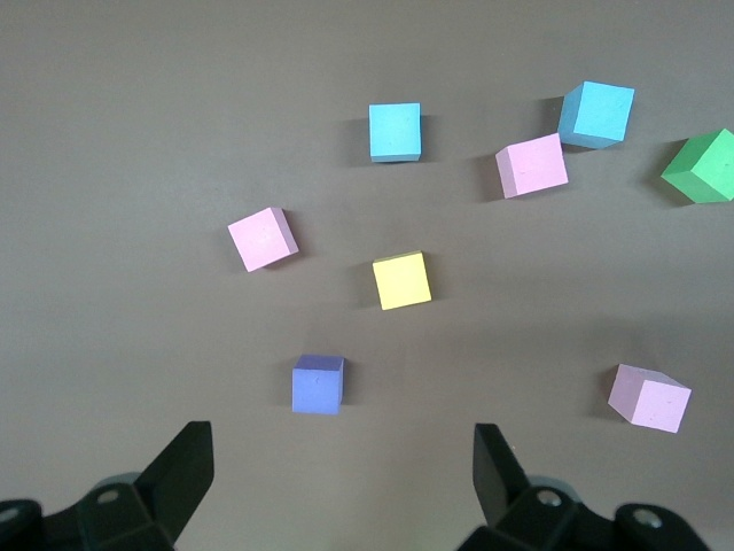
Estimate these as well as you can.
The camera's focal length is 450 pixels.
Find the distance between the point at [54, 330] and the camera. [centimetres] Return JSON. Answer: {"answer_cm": 63.9}
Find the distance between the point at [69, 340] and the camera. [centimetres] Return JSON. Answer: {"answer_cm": 64.1}
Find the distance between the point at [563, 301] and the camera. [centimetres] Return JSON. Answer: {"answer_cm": 60.6}
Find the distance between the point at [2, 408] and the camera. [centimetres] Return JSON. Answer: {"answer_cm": 65.8}
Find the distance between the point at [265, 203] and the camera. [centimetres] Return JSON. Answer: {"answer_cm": 60.6}
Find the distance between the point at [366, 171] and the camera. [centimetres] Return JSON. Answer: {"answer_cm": 59.5}
